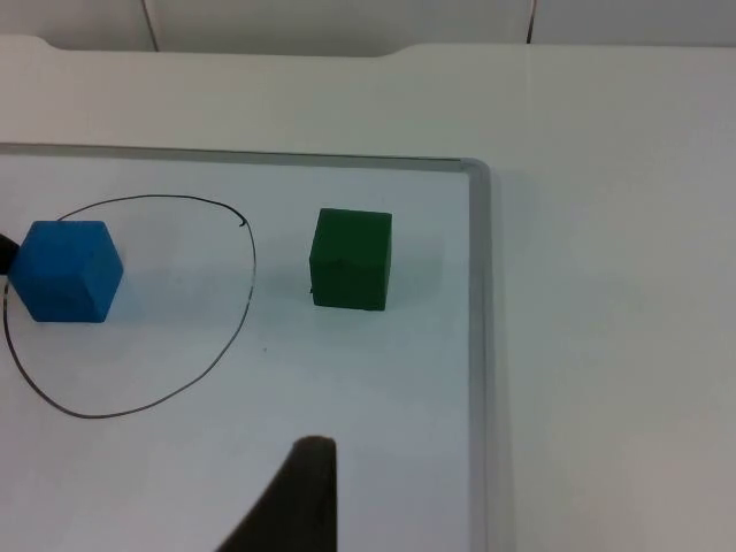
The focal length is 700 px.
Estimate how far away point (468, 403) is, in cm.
43.4
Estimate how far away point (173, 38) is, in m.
0.767
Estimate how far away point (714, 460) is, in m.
0.408
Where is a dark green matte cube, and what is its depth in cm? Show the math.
Position in the image: (351, 259)
Opposite edges: (346, 308), (354, 211)
Span in the image = √((354 − 346)² + (308 − 211)²) = 97 px
True span ≈ 6.7 cm
Distance from the camera = focal length × true span ÷ span in the image = 700 × 6.7 ÷ 97 = 48.4 cm
